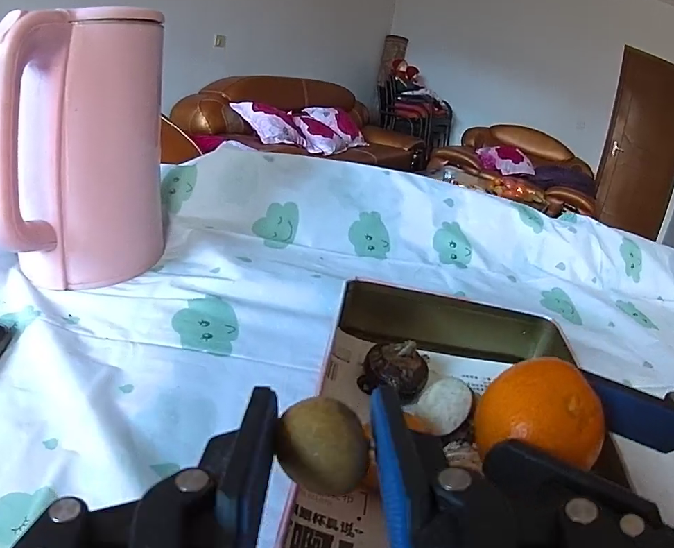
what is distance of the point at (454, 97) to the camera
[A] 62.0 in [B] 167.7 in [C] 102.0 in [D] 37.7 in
B

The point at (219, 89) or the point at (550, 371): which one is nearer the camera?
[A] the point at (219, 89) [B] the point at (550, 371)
B

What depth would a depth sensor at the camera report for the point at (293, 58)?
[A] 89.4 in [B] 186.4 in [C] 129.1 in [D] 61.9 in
C

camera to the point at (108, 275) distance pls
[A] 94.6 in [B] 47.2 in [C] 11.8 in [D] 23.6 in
C

